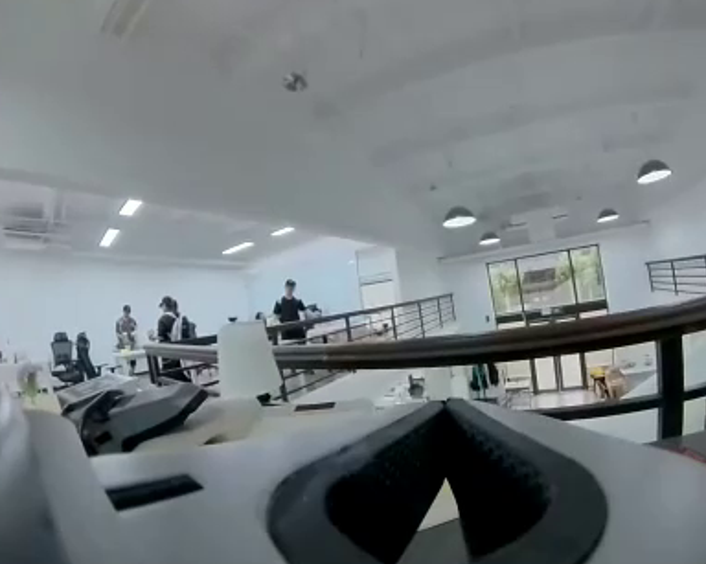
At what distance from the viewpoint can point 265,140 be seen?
357.0 centimetres

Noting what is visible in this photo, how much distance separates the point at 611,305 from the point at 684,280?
2.09m

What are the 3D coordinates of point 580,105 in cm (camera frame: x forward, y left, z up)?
(262.3, -306.6, 260.8)

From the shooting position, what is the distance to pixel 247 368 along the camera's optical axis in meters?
0.71

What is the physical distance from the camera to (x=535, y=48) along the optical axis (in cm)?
201.4

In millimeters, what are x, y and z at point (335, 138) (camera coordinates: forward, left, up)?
(3946, 347, 2101)

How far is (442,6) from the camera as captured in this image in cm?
181.7

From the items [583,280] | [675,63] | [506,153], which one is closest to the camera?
[675,63]

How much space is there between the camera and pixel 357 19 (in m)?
2.03

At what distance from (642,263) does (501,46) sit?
6217mm

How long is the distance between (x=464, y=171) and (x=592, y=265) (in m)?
4.36

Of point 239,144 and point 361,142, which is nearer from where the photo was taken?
point 239,144

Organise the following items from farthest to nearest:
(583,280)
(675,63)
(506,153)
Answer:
1. (583,280)
2. (506,153)
3. (675,63)

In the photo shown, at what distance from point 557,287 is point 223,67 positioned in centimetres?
781.1

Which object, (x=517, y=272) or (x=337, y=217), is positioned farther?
(x=517, y=272)

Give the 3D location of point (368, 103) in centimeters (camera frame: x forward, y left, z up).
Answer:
(321.7, -8.0, 226.1)

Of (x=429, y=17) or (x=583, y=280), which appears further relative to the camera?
(x=583, y=280)

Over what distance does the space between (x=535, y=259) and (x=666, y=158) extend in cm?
398.0

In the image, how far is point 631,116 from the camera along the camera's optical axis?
2.40 m

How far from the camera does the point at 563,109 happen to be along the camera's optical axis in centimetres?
277.7

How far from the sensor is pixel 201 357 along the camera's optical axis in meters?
1.46

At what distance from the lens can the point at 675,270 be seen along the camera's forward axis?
3.10 metres

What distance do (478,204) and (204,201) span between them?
508.8cm
